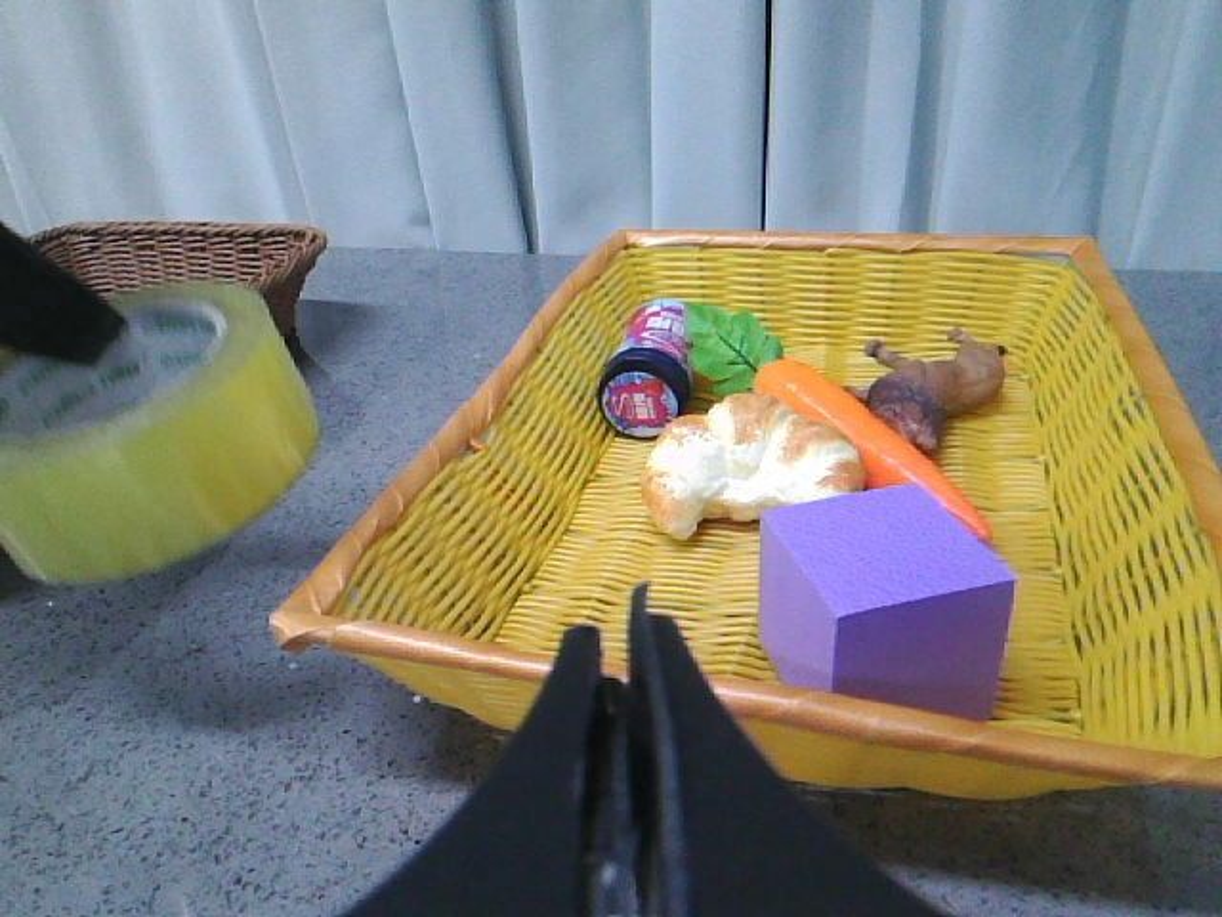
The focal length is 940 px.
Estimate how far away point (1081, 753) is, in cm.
23.9
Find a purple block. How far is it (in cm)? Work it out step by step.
Pixel: (884, 600)
Edge pixels: (761, 567), (1010, 615)
Size in pixels = sqrt((1010 - 761)^2 + (615 - 567)^2) = 254 px
Real size: about 8.0 cm
Depth = focal length * real size / size in pixels = 940 * 8.0 / 254 = 29.6 cm
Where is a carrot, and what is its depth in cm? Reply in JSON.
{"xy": [892, 459], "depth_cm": 42.1}
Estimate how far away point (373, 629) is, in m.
0.28
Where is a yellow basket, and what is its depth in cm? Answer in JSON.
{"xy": [510, 535], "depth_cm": 40.5}
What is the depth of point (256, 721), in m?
0.36
